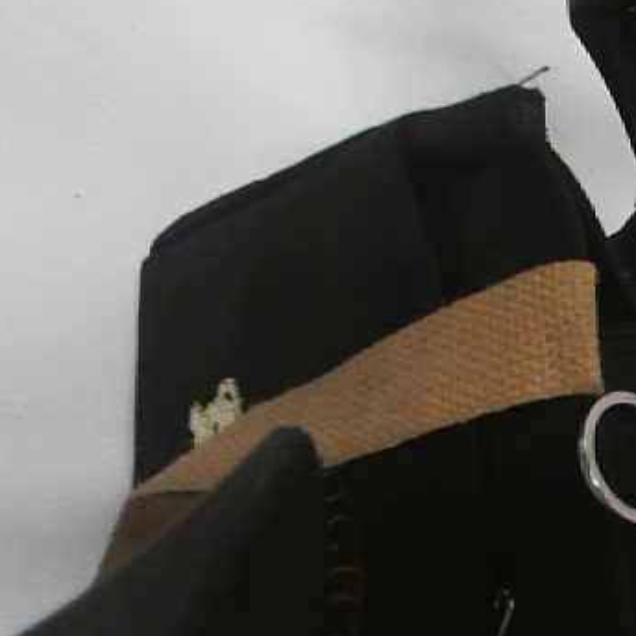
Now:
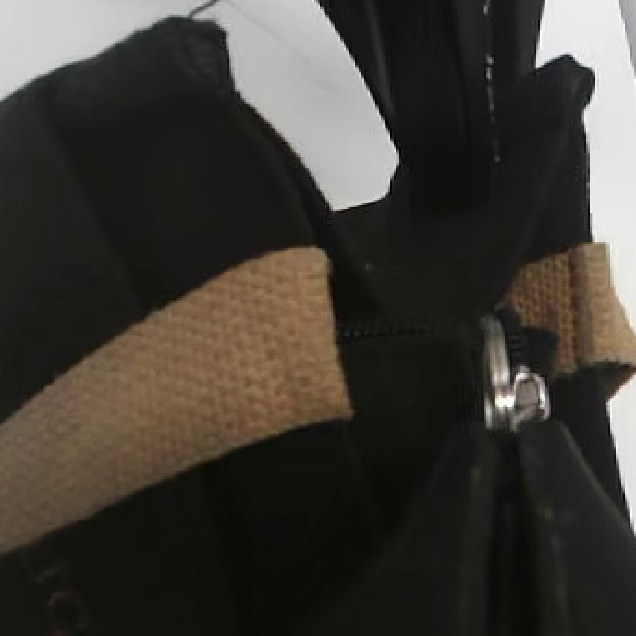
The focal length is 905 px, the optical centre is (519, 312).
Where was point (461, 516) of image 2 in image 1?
on the gripper
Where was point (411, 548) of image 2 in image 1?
on the gripper
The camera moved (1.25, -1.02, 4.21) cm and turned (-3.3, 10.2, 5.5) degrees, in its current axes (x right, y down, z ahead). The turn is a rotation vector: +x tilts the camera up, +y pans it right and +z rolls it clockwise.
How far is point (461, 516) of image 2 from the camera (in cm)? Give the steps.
In image 1: it moves with the camera, so can't triangulate
Depth by eye ~ 9.2 cm
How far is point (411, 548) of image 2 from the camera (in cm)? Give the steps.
In image 1: it moves with the camera, so can't triangulate
Depth by eye ~ 8.7 cm
